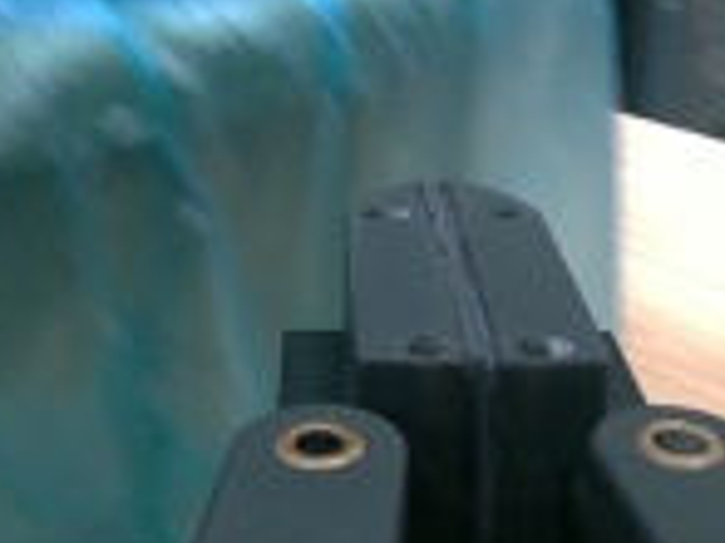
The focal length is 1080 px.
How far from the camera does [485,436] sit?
3.21 inches

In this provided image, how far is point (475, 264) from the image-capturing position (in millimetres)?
95

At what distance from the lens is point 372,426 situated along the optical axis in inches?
2.93

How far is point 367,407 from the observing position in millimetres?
81

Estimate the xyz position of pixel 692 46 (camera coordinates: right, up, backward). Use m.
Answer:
(0.530, 0.361, -1.711)

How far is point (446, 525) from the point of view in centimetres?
8.4

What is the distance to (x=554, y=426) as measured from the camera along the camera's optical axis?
0.266 feet

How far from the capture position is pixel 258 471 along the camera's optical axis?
2.74 inches

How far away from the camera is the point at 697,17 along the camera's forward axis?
1689 mm

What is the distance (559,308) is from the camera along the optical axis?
0.289ft
